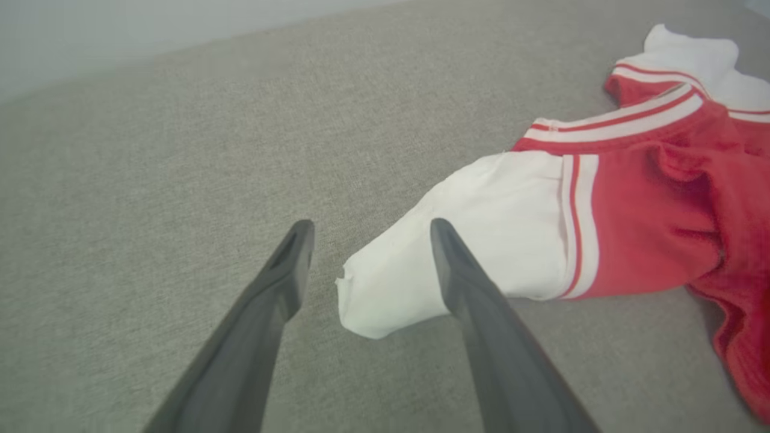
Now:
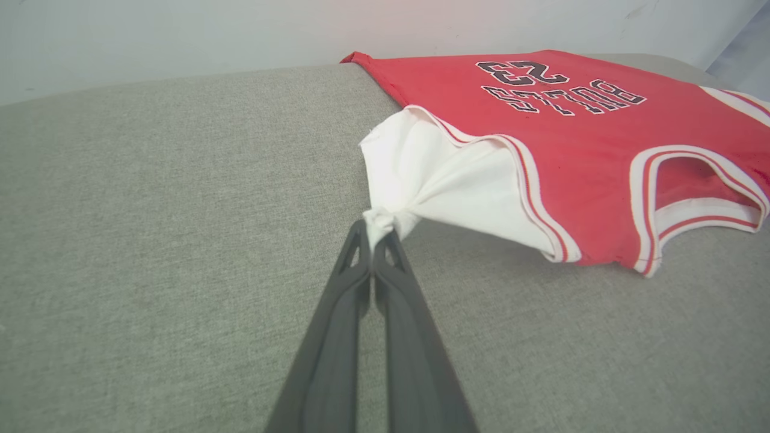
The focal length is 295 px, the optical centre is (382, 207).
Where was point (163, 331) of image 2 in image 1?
[81, 332]
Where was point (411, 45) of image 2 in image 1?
out of view
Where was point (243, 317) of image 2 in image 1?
[147, 315]
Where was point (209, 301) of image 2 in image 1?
[119, 302]
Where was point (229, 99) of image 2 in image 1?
[150, 89]
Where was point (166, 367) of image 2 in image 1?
[84, 362]
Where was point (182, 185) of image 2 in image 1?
[99, 190]
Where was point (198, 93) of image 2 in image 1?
[121, 86]
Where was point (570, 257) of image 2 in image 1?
moved
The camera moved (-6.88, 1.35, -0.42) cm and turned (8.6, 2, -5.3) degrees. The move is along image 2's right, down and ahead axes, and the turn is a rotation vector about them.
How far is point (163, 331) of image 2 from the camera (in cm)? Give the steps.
Same point in image 1: (81, 332)
Lens distortion: too large to triangulate
Depth ≈ 13.8 cm
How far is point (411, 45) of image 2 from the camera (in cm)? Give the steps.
Same point in image 1: out of view, so can't triangulate
Depth ≈ 52.1 cm
